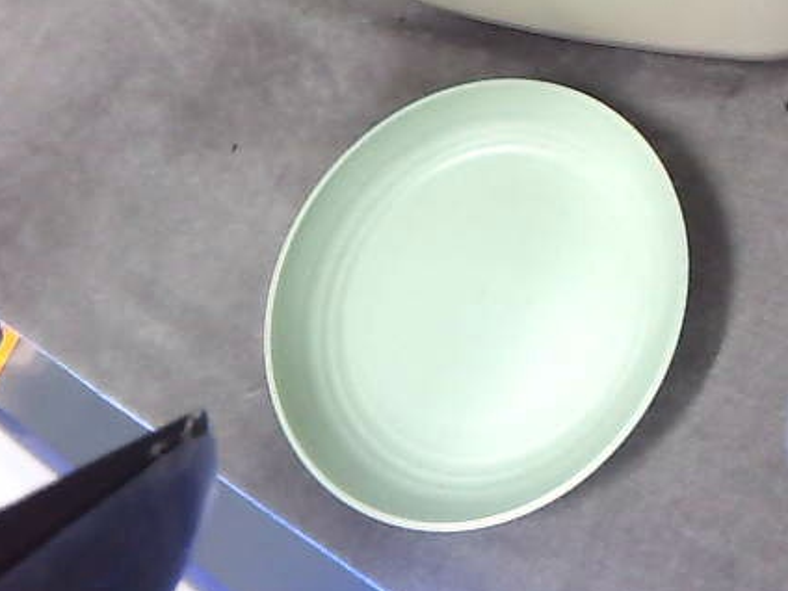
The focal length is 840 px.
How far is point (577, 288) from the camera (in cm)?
35.1
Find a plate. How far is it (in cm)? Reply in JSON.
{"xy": [476, 294], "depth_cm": 37.0}
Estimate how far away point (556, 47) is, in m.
0.403
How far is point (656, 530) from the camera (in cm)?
31.3
